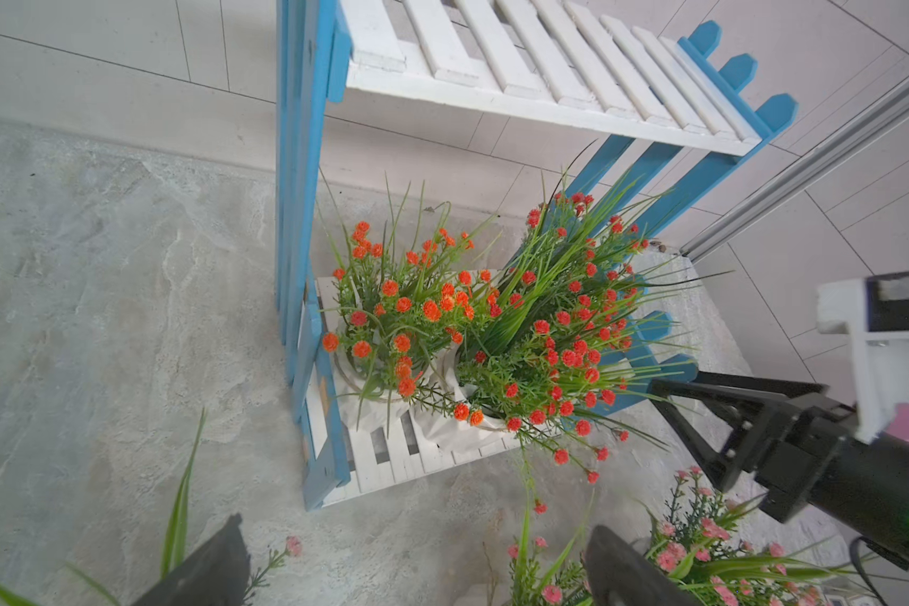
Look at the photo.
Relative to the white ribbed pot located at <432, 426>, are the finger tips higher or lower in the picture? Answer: The finger tips are lower in the picture.
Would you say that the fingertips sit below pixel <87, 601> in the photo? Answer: No.
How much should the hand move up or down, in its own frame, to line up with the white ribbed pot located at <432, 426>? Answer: In the gripper's frame, the vertical correction needed to align with the white ribbed pot located at <432, 426> is 12.9 cm down.
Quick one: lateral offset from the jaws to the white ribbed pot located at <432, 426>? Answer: Seen from the wrist camera, the white ribbed pot located at <432, 426> is offset from the fingertips by 1.0 cm right.
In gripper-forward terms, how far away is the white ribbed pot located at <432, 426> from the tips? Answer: Along the gripper's pointing direction, the white ribbed pot located at <432, 426> lies ahead of the fingertips by 18.3 cm.
